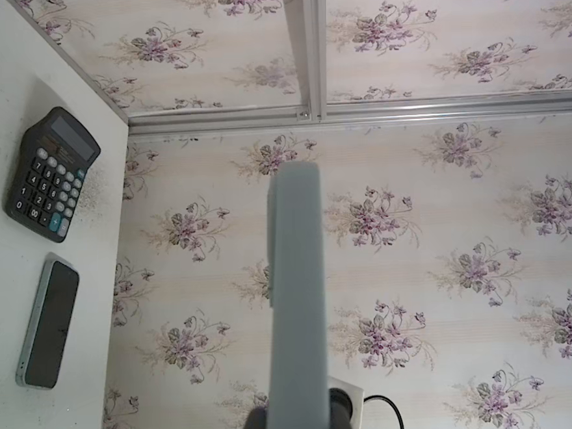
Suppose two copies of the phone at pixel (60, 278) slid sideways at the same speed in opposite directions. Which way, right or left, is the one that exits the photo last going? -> right
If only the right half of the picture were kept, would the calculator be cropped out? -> yes
